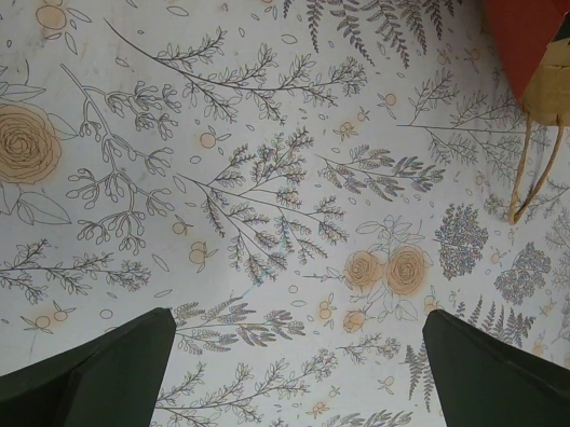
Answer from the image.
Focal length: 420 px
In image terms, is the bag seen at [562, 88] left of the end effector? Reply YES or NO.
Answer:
NO
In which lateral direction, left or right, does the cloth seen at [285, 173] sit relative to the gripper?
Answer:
left
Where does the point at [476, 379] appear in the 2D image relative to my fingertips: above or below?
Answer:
below
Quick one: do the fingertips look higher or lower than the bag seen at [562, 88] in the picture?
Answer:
lower
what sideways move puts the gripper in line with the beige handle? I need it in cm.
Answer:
right: 18.8cm
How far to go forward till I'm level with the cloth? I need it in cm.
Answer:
13.8cm
